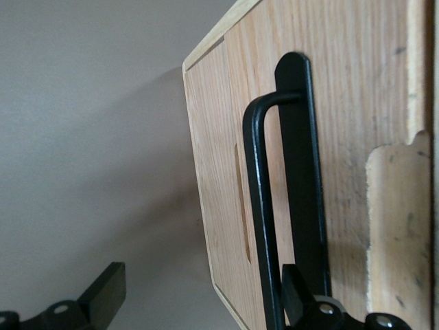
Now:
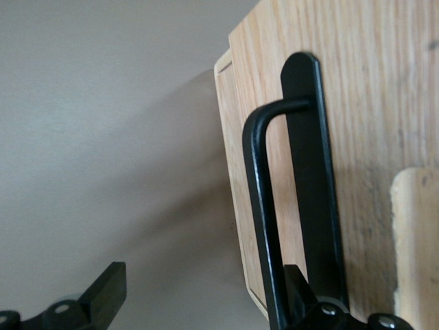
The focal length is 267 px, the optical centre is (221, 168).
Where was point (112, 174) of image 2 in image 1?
[75, 169]
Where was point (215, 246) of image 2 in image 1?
[182, 242]
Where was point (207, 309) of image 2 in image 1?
[173, 305]
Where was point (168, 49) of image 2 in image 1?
[135, 45]
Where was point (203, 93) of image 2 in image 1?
[171, 90]
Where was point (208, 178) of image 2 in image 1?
[175, 174]
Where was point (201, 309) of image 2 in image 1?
[167, 305]
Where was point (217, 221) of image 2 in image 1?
[184, 217]
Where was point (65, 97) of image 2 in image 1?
[25, 89]
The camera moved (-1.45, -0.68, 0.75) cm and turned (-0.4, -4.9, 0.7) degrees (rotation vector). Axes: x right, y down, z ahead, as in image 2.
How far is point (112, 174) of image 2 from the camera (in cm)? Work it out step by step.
Same point in image 1: (75, 169)
Lens distortion: small
Without the rotation = (75, 169) rotated by (0.4, 4.9, -0.7) degrees = (103, 169)
Disparity in x = 103 − 112 = -9 px, too small to triangulate
Estimated depth ≈ 34.0 cm
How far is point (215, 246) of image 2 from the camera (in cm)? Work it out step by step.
Same point in image 1: (182, 242)
Lens distortion: small
Without the rotation = (182, 242) rotated by (0.4, 4.9, -0.7) degrees = (206, 240)
Disparity in x = 206 − 215 = -9 px, too small to triangulate
Estimated depth ≈ 39.2 cm
